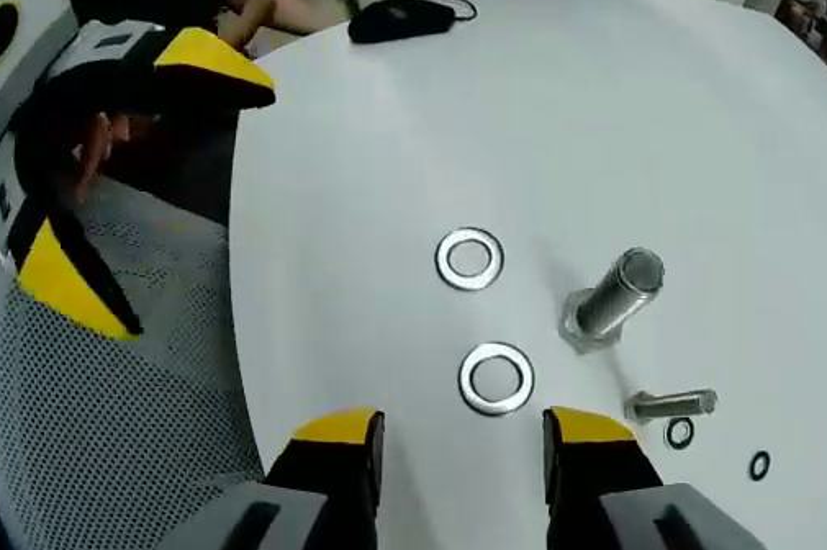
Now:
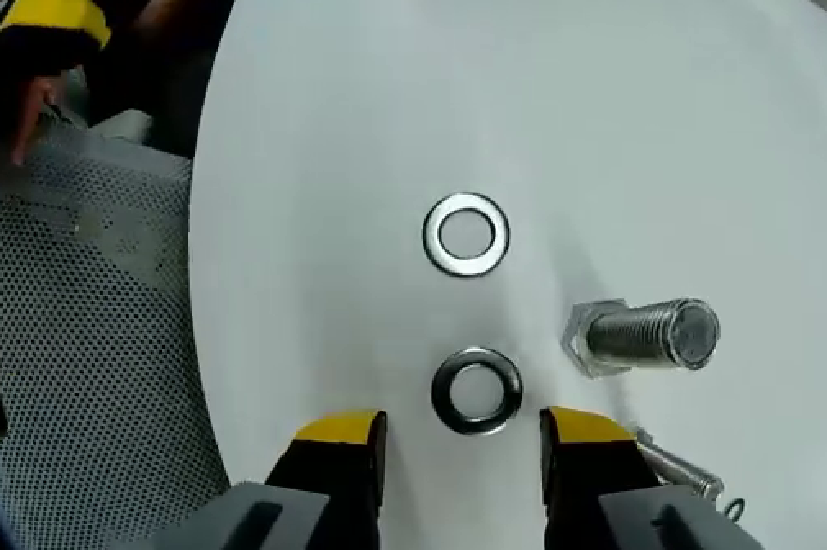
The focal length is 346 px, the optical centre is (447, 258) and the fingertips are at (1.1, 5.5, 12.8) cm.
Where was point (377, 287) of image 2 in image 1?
[403, 307]
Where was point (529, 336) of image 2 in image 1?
[531, 329]
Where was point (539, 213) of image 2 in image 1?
[527, 233]
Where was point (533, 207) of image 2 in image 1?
[521, 229]
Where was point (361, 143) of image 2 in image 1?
[375, 199]
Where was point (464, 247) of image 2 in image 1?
[469, 268]
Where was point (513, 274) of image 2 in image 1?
[511, 283]
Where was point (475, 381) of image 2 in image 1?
[493, 370]
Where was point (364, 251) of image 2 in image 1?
[389, 281]
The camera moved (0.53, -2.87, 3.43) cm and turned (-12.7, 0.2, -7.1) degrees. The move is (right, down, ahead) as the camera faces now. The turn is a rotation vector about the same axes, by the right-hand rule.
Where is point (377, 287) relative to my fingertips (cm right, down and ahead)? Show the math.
Match in image 1: (403, 307)
Lens distortion: small
With the camera's turn undone = (403, 307) rotated by (12.7, -0.2, 7.1) degrees = (401, 224)
Parallax in y = 224 − 287 = -63 px
Pixels from centre = 224 − 258 = -34 px
Depth = (focal length × move down − pixels from centre × move ahead) ÷ parallax = (346 × (-2.87) − (-34) × 3.43) ÷ (-63) = (-993.02 − (-116.62)) ÷ (-63) = -876.4 ÷ (-63) = 13.9 cm
Right of the camera = (x − centre x) × depth ÷ focal length = (377 − 447) × 13.9 ÷ 346 = -2.8 cm
Down from the camera = (y − centre y) × depth ÷ focal length = (287 − 258) × 13.9 ÷ 346 = 1.2 cm
From the fingertips = (right, down, depth) − fingertips = (-2.8, 1.2, 13.9) − (1.1, 5.5, 12.8) = (-3.9, -4.3, 1.1) cm
If I closed now, would that point be between the fingertips? no
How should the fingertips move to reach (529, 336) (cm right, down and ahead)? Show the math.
Match in image 1: (531, 329)
Lens distortion: small
With the camera's turn undone = (531, 329) rotated by (12.7, -0.2, 7.1) degrees = (523, 261)
Parallax in y = 261 − 336 = -75 px
Pixels from centre = 261 − 258 = 3 px
Depth = (focal length × move down − pixels from centre × move ahead) ÷ parallax = (346 × (-2.87) − 3 × 3.43) ÷ (-75) = (-993.02 − 10.29) ÷ (-75) = -1003.31 ÷ (-75) = 13.4 cm
Right of the camera ≈ 3.3 cm
Down from the camera ≈ 3.1 cm
From the fingertips = (right, down, depth) − fingertips = (3.3, 3.1, 13.4) − (1.1, 5.5, 12.8) = (2.2, -2.4, 0.6) cm
If I closed now, would that point be between the fingertips? no
